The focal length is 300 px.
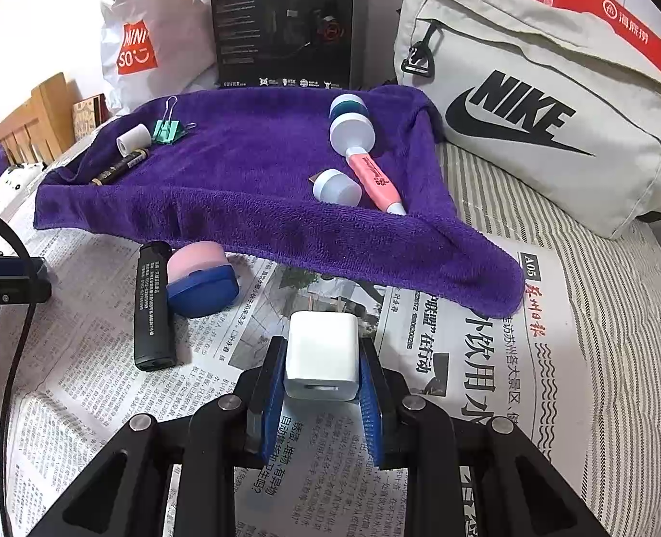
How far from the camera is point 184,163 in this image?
227mm

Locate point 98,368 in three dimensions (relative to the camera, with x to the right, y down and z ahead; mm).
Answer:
(-118, 51, 109)

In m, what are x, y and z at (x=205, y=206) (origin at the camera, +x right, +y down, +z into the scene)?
(-0.064, -0.032, 0.140)

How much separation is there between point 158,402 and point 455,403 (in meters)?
0.129

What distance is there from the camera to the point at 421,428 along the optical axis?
0.067m

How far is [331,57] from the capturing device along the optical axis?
1.040ft

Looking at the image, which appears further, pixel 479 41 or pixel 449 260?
pixel 479 41

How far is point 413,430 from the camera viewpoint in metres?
0.070

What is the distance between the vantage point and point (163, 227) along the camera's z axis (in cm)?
15.4

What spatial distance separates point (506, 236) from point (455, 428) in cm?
15.7

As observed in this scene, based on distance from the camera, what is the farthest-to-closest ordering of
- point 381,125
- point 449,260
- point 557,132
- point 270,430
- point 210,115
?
point 210,115 → point 381,125 → point 557,132 → point 449,260 → point 270,430

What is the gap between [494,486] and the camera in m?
0.048

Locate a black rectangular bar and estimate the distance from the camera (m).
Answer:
(150, 305), 0.126 m

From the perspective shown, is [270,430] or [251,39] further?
[251,39]

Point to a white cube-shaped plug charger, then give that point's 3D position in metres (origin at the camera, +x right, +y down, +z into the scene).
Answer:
[322,361], at (-0.003, 0.033, 0.101)

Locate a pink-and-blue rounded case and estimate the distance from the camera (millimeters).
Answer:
(199, 278), 128 millimeters

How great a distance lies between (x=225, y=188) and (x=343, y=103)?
0.422ft

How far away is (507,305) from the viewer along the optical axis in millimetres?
131

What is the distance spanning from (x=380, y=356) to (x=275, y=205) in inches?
3.30

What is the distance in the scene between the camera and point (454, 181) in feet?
0.737
